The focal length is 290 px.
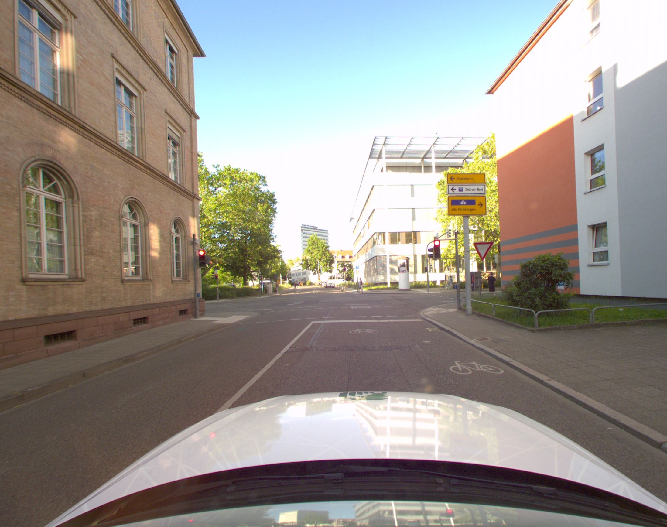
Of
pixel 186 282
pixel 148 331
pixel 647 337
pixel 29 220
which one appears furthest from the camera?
pixel 186 282

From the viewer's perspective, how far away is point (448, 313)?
1175 centimetres

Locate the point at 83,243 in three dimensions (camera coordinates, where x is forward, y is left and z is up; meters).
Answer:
(8.69, 6.68, 0.49)

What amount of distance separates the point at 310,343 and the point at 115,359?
14.0 feet

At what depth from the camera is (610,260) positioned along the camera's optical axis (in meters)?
9.61

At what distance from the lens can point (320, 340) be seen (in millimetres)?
7781

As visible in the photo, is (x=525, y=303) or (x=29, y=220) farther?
(x=525, y=303)

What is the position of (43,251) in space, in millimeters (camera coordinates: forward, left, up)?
(7785, 6892, 247)

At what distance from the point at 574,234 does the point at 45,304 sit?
55.7 ft

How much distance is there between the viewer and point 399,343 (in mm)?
6995

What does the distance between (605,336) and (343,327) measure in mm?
6790

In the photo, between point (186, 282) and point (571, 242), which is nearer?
point (571, 242)

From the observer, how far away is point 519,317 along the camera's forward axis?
325 inches

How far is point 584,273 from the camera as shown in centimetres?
1073

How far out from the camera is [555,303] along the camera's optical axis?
784 centimetres

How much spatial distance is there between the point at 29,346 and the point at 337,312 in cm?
983

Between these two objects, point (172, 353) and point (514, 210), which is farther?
point (514, 210)

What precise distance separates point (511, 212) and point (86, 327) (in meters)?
18.2

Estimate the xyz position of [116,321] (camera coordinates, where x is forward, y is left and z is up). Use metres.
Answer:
(9.51, 6.50, -1.76)

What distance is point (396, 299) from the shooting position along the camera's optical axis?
20968mm

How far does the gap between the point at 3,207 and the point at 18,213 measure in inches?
10.6

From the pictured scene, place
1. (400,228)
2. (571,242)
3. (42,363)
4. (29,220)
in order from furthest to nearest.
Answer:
(400,228)
(571,242)
(29,220)
(42,363)

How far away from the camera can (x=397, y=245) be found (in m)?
46.8
